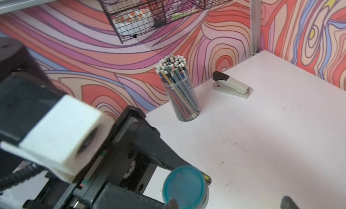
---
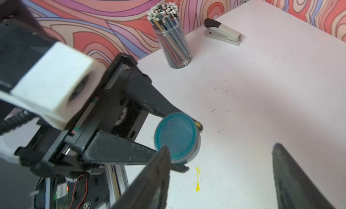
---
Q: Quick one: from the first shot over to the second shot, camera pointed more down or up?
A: down
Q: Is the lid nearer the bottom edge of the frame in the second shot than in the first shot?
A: no
